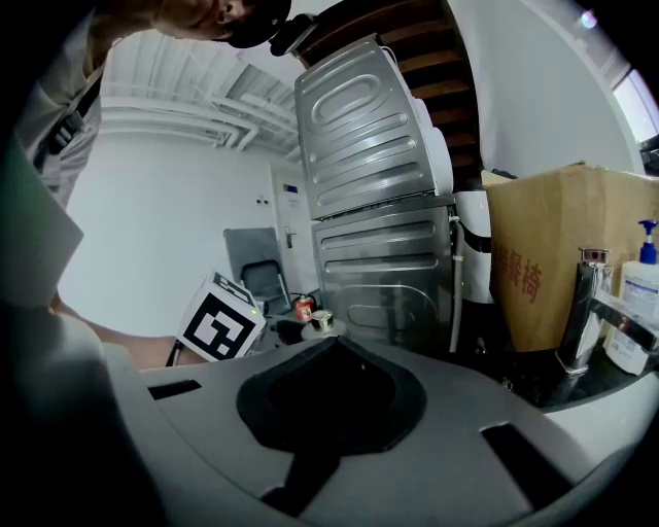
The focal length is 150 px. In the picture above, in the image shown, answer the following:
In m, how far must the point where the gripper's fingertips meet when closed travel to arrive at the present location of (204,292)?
0.109

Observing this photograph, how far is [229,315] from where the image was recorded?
0.382ft

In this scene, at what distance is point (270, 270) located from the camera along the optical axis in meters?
1.771

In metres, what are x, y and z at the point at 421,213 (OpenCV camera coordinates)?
(0.249, -0.140, 0.402)

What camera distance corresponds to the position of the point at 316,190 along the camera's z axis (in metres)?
0.574

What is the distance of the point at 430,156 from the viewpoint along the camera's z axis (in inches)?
14.15

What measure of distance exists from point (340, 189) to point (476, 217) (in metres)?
0.868

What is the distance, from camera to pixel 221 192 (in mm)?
1469

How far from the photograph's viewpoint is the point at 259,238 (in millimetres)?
1687

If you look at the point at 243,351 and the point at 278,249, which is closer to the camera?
the point at 243,351

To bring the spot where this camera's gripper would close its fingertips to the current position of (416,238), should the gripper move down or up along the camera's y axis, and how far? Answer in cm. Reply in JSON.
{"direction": "up", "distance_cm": 12.3}

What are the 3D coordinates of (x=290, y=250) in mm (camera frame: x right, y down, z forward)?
(-660, -174, 2282)

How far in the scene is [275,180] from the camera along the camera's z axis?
2085 mm

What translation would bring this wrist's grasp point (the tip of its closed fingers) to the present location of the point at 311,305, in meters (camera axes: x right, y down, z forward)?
(-0.145, 0.229, 0.882)

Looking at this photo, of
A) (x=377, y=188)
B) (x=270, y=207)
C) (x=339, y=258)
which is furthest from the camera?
(x=270, y=207)

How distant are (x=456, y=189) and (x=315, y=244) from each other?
108.8 cm

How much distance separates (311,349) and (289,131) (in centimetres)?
231.0

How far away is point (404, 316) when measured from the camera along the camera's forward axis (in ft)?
1.579

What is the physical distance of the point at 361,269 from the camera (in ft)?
1.763

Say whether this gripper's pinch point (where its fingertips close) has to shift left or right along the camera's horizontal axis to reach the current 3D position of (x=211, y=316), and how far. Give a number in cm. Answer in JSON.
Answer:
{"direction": "left", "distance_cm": 9.9}

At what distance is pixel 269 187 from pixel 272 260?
108.6 centimetres

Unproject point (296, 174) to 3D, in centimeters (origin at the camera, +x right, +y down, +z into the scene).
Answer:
(-66.3, -150.2, 241.3)

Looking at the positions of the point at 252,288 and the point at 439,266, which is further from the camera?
the point at 252,288

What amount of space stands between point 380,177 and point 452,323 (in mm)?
516

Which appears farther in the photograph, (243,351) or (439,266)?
(439,266)

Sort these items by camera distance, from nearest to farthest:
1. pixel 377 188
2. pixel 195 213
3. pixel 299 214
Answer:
1. pixel 377 188
2. pixel 195 213
3. pixel 299 214

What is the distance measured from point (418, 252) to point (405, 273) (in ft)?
0.249
